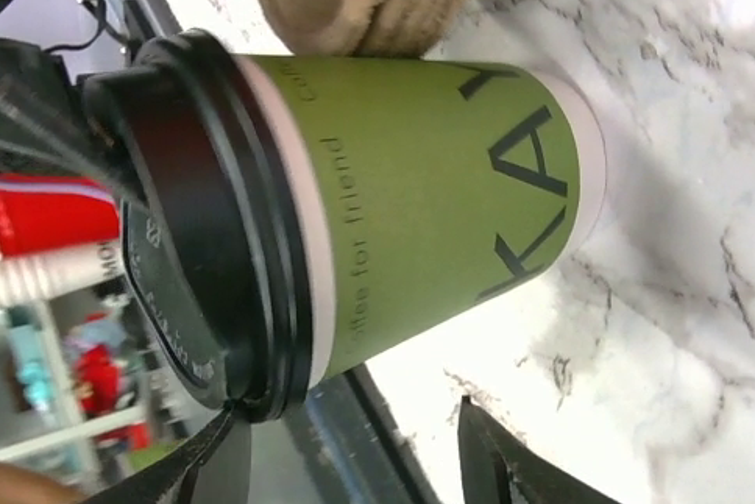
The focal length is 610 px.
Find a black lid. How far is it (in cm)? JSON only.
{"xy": [216, 248], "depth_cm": 11.0}
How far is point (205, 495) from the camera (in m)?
0.104
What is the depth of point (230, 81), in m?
0.115
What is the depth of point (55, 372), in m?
2.077
